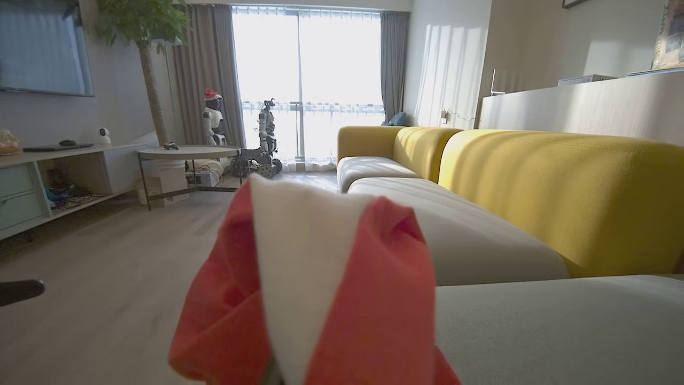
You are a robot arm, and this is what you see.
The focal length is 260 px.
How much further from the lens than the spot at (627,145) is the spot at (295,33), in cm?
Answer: Approx. 297 centimeters
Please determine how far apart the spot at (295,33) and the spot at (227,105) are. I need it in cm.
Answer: Approx. 136 centimeters
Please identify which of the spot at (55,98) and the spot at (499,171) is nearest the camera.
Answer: The spot at (499,171)
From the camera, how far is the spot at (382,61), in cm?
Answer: Approx. 379 centimeters
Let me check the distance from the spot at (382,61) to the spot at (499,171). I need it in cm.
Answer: Approx. 325 centimeters
